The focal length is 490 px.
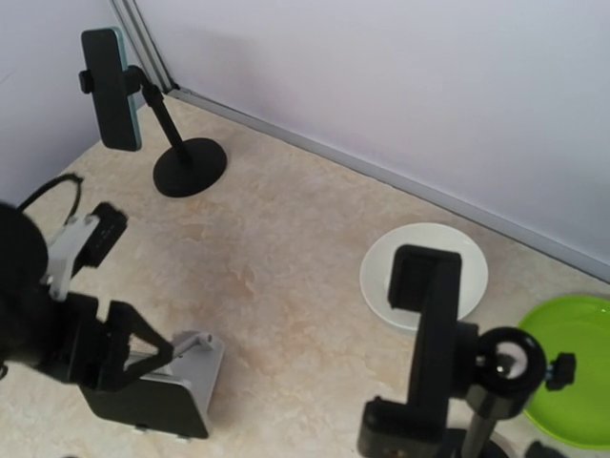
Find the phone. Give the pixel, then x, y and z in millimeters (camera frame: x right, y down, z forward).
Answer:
(142, 405), at (-147, 164, 425)

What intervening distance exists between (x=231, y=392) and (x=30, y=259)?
0.917ft

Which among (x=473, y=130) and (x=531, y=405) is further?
(x=473, y=130)

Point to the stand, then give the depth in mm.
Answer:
(197, 367), 464 mm

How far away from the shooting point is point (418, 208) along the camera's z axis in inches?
22.67

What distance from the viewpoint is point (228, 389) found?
47.9 cm

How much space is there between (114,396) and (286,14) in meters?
0.465

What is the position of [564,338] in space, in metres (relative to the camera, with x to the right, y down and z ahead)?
(0.255, 0.105, 0.428)

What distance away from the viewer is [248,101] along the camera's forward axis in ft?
2.542

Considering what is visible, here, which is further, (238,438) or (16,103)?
(16,103)

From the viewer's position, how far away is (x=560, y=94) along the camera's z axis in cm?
39.2

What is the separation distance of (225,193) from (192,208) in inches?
1.99

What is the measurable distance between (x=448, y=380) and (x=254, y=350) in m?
0.384

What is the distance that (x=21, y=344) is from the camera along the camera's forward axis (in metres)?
0.293

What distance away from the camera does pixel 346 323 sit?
49.9 centimetres

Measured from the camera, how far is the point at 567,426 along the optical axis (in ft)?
1.235

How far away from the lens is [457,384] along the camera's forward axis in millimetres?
152

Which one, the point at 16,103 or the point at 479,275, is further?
the point at 16,103

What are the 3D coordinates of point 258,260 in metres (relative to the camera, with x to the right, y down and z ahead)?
(-0.050, 0.037, 0.578)
